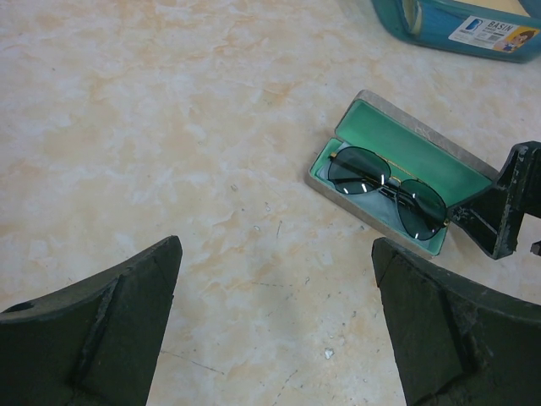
Estimate depth: pixel (403, 337).
The distance from the camera to pixel (403, 337) is 11.4cm.
Tell me by how much the basin located at (456, 25) is farther from the camera than the grey case located at (363, 212).
The basin located at (456, 25) sits deeper in the scene than the grey case located at (363, 212), by 12.1cm.
What's the z-distance of pixel (95, 361) from the camera?
Seen from the camera, pixel (95, 361) lies at a depth of 8.1cm.
What's the camera's distance to the sunglasses located at (385, 187)?
Along the camera's viewing axis, the sunglasses located at (385, 187) are 35.3cm out.
does pixel (223, 308) sit closer to the lens than pixel (162, 315) does
nope
Taking 70cm as the threshold, is pixel (487, 178) beyond it from the camera?
nope
Checking: how far is pixel (455, 112) from my camera right now?
In camera coordinates, pixel (455, 112) has a depth of 46.1cm.
How far is pixel (193, 70) from where the picture was taken?
By my estimate, pixel (193, 70) is 38.3cm from the camera.
